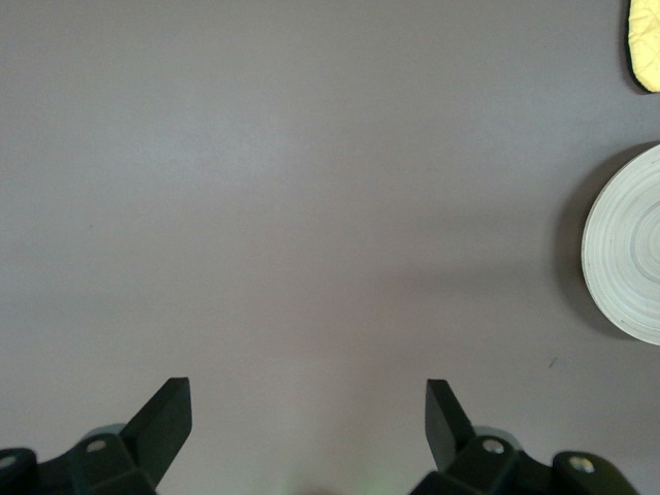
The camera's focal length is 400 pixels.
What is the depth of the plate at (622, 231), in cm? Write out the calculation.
True size ≈ 23.7 cm
Opposite edges: (620, 169), (620, 329)
Apparent size = 329 - 169 = 160 px
Depth = focal length × true size / apparent size = 400 × 23.7 / 160 = 59.2 cm
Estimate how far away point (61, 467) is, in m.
0.102
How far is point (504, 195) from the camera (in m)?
0.586
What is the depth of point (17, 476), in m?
0.093
